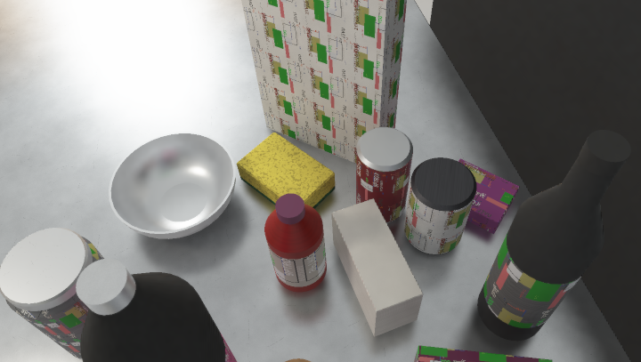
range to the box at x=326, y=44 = 606 mm
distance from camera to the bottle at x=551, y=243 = 443 mm
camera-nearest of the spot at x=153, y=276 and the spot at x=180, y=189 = the spot at x=153, y=276
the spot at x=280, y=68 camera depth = 679 mm
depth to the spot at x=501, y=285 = 533 mm
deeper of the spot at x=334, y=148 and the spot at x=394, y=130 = the spot at x=334, y=148
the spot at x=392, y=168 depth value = 600 mm
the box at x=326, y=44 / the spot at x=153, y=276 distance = 340 mm
